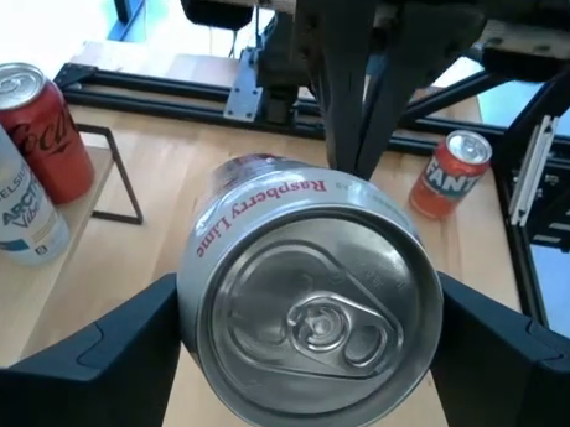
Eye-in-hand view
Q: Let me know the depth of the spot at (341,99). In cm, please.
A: Approx. 17.0cm
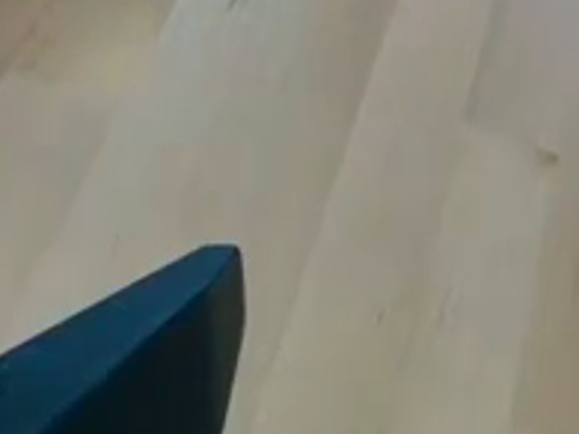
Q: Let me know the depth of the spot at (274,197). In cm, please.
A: Approx. 40.2cm
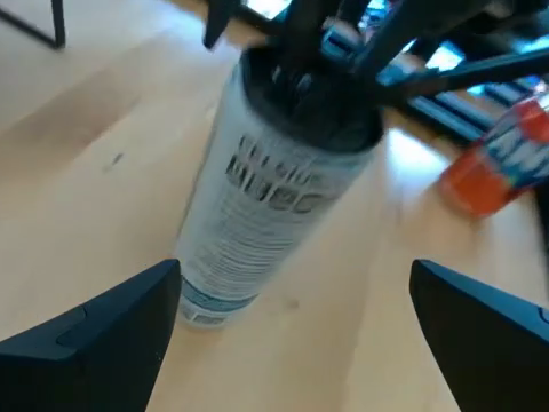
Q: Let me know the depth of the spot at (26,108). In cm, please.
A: Approx. 26.4cm
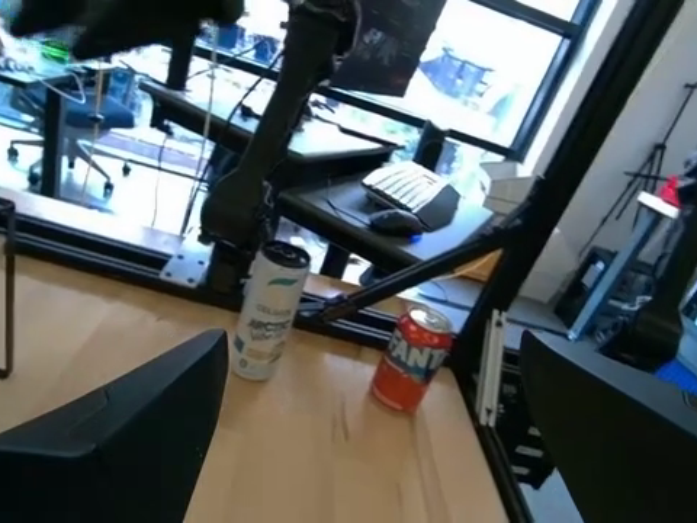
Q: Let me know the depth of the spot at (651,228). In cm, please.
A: Approx. 257.0cm
